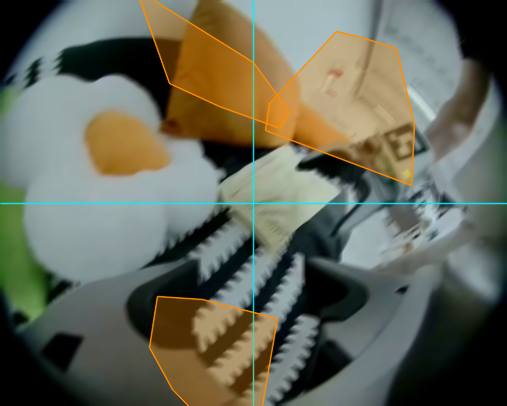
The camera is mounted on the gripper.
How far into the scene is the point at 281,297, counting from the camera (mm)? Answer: The camera is 159 mm from the point at 281,297.
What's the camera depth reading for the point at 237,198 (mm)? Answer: 242 mm or so.
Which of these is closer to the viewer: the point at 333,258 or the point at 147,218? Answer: It's the point at 147,218.
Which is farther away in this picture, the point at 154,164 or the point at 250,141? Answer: The point at 250,141.
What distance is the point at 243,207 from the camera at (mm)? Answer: It's 234 mm away.
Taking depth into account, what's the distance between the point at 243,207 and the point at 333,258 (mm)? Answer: My estimate is 264 mm.
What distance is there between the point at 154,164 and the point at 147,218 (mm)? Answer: It comes to 81 mm.
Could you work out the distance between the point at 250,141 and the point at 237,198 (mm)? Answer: I'd say 193 mm.
